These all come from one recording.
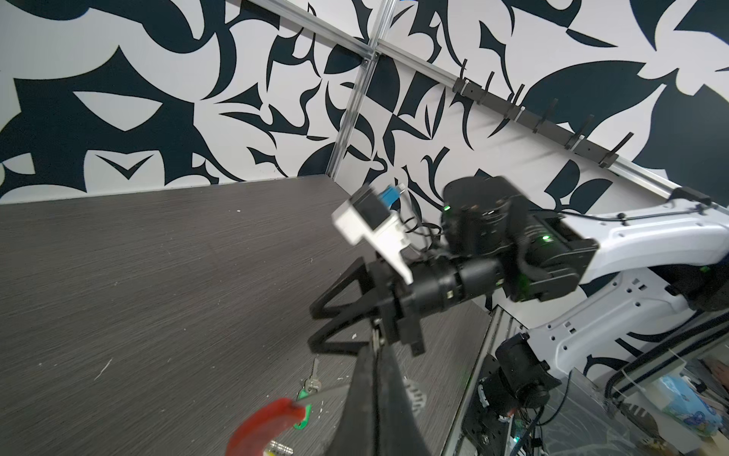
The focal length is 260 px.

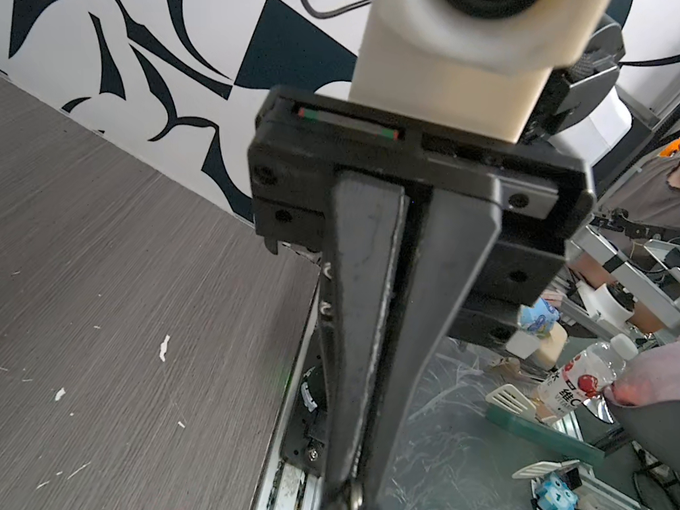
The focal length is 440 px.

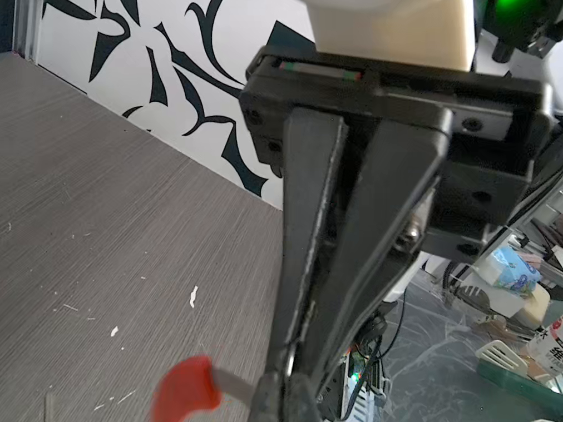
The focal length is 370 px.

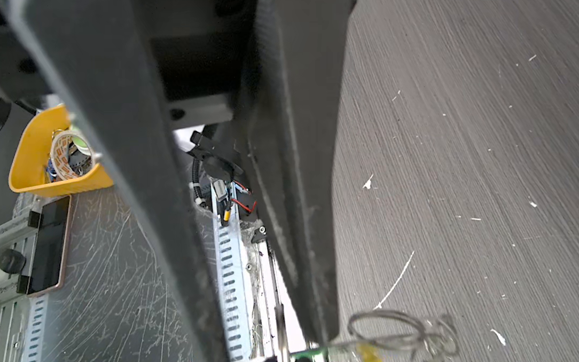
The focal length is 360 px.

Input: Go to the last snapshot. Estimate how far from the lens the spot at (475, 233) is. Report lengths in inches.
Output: 15.7 inches
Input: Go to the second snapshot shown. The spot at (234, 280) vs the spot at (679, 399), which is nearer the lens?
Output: The spot at (234, 280)
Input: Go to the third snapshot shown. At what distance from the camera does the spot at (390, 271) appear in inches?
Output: 5.4 inches
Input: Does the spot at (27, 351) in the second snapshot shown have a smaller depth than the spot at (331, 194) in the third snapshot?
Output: No
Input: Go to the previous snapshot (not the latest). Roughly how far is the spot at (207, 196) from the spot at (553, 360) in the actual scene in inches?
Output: 27.2 inches
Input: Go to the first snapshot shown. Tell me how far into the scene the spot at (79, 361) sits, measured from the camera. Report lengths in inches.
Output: 11.8 inches
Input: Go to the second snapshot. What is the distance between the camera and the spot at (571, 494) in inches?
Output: 25.7 inches
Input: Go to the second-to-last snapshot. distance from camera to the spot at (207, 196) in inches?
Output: 27.3 inches
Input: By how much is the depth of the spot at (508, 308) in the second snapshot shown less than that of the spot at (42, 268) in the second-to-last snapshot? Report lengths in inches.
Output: 11.7 inches
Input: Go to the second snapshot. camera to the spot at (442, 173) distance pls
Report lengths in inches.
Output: 5.0 inches
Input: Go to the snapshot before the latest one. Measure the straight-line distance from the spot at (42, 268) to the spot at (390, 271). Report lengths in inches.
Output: 18.3 inches
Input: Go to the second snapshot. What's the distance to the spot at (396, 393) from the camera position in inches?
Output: 4.0 inches
